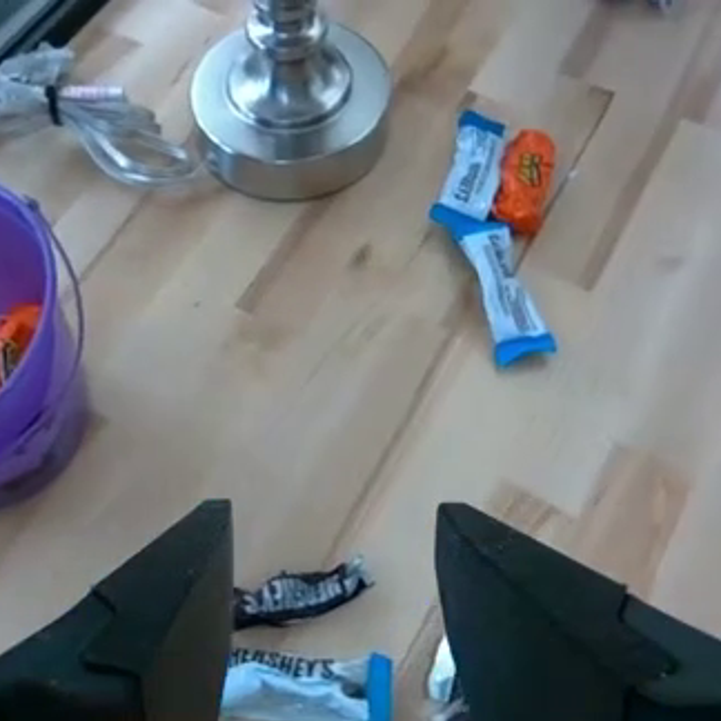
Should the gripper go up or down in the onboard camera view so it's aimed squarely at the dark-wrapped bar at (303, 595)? down
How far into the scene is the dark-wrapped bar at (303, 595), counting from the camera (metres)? around 0.339 m
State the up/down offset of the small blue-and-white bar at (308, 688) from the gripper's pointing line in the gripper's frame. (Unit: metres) 0.169 m down
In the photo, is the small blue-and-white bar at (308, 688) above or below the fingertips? below
